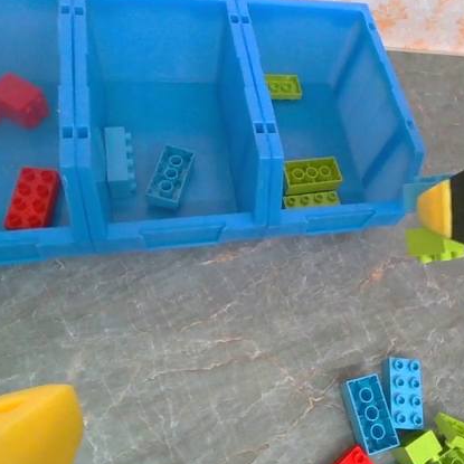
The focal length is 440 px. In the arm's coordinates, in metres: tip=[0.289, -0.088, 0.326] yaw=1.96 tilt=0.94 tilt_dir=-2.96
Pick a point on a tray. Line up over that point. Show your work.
Tray: at (163, 229)
Going straight down, the gripper lands at: (197, 447)
Error right in the image ≈ -0.048 m
Error up in the image ≈ 0.172 m
Image right, in the arm's axes = (cos(yaw), sin(yaw)) = (cos(1.96), sin(1.96)) = (-0.379, 0.925)
Image up, in the arm's axes = (-sin(yaw), cos(yaw)) = (-0.925, -0.379)
Move = error right · image right + error up · image up = -0.048 · (-0.379, 0.925) + 0.172 · (-0.925, -0.379) = (-0.141, -0.110) m
New position = tip + move = (0.289, -0.088) + (-0.141, -0.110) = (0.148, -0.198) m
Length of the move = √((-0.141)² + (-0.110)²) = 0.179 m
Lined up before moving (within 0.02 m)? 0.179 ≥ 0.02, so no
